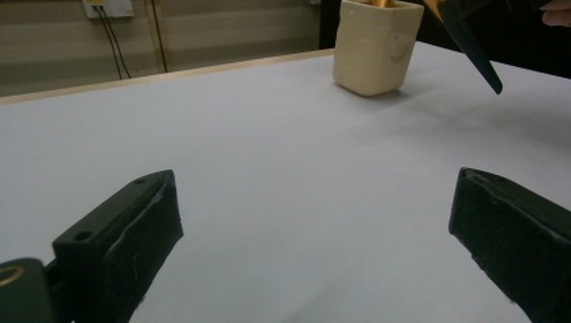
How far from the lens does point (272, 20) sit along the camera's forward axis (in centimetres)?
164.6

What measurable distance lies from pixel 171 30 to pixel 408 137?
1412mm

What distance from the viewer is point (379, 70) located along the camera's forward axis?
366 mm

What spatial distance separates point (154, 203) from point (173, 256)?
0.12 metres

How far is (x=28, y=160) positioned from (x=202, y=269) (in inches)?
7.90

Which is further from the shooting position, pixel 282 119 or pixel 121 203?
pixel 282 119

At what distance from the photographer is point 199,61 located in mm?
1543

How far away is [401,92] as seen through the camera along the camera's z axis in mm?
415

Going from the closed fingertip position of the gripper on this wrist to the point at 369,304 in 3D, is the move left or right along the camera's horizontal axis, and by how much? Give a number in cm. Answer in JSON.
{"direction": "right", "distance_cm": 3.6}

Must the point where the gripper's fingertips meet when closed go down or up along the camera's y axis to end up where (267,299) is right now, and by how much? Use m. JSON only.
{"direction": "down", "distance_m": 0.068}

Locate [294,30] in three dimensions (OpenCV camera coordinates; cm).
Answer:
(5.0, -79.3, 175.4)

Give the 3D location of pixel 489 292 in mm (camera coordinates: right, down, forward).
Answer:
(118, 76, 167)

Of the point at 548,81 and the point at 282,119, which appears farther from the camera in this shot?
the point at 548,81

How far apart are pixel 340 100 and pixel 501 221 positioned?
0.32m

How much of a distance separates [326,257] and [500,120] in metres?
0.31

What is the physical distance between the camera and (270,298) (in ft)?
0.52

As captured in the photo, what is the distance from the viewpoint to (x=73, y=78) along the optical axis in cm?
124.9

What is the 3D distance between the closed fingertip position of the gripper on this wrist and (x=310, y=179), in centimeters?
13.2

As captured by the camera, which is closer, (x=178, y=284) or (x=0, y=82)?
(x=178, y=284)

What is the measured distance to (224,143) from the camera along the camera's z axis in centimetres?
28.6

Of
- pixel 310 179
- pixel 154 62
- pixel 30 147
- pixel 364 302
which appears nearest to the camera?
pixel 364 302

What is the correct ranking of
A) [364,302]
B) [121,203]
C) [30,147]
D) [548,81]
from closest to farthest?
[121,203] < [364,302] < [30,147] < [548,81]

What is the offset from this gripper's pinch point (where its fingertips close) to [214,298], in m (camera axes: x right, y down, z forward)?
(-0.048, 0.067, 0.045)

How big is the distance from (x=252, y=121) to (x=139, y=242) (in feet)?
0.86

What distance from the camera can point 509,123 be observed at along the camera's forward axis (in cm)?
34.9

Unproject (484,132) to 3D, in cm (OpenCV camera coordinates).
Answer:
(22.2, -3.3, 32.5)

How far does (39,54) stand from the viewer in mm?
1146
